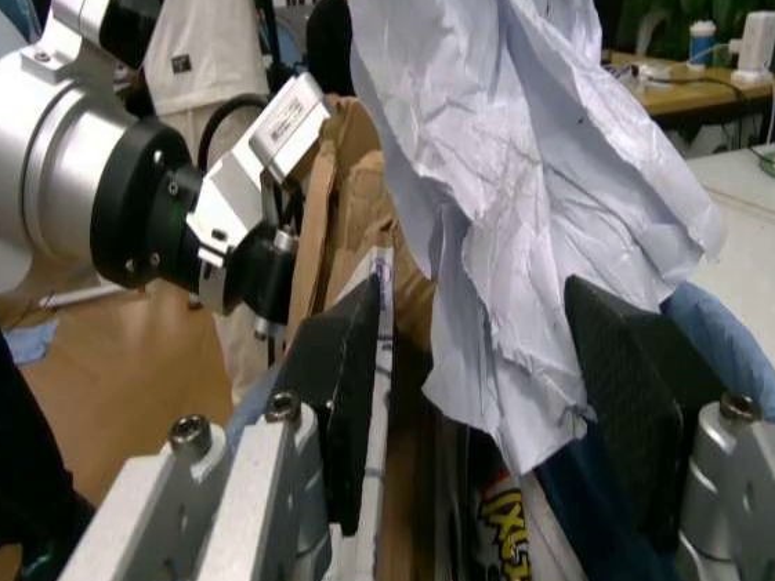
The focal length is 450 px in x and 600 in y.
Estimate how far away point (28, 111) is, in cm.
20.9
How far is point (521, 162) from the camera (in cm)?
14.1
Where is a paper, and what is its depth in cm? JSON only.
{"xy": [532, 175], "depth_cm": 14.2}
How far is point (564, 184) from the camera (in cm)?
15.0
